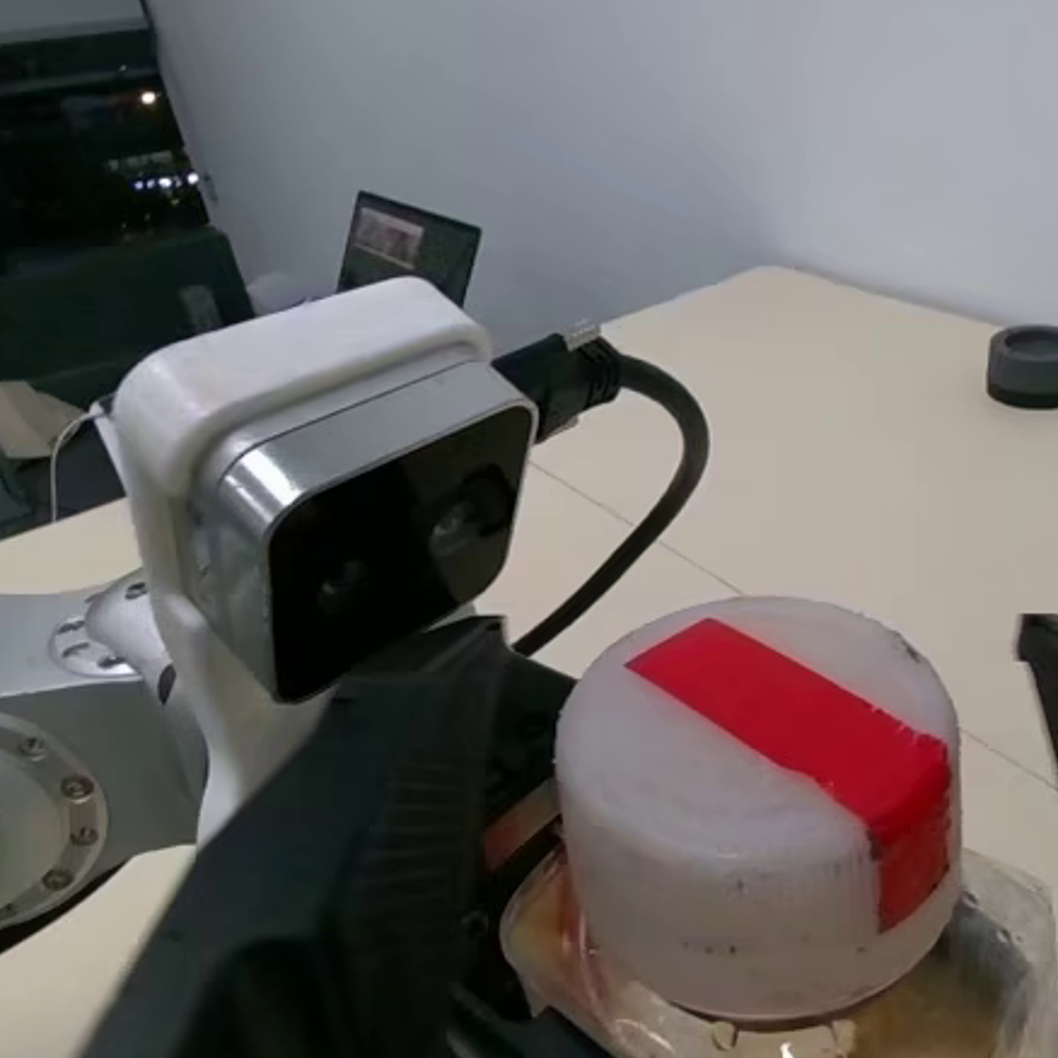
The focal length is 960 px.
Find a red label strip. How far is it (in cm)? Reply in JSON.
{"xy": [885, 771], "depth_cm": 8.7}
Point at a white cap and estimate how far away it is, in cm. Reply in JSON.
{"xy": [757, 750], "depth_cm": 9.1}
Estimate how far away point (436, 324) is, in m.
0.121
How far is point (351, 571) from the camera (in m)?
0.116
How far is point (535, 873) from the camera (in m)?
0.127
